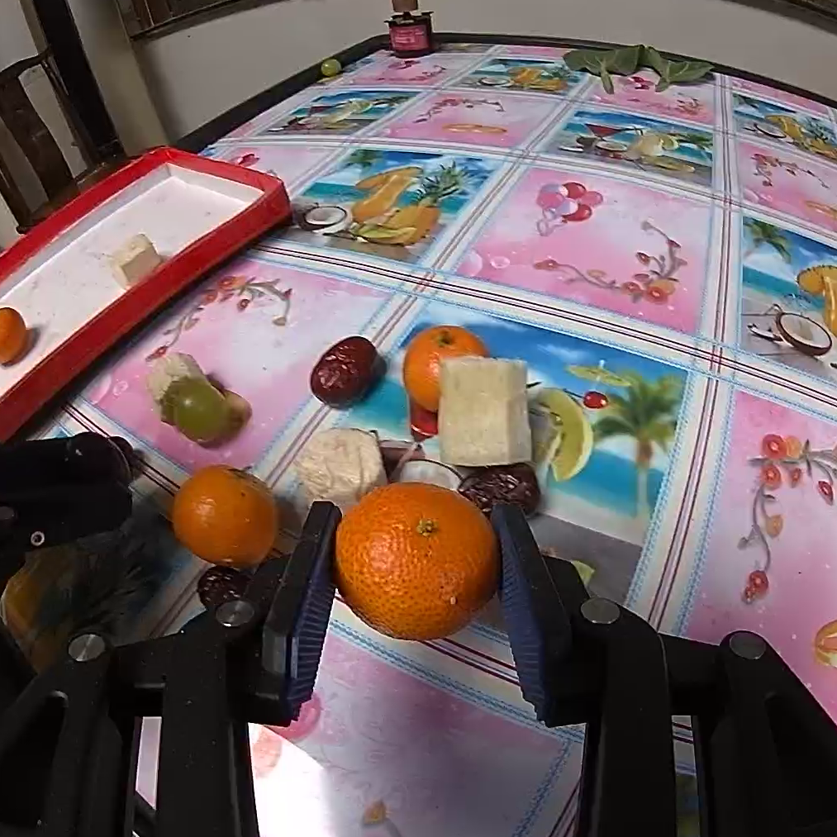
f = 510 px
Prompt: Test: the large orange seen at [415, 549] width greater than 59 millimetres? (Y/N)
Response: N

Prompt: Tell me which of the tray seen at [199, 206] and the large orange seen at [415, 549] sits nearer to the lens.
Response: The large orange is closer.

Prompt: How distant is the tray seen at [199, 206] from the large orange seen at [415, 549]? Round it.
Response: Best guess: 0.34 metres.

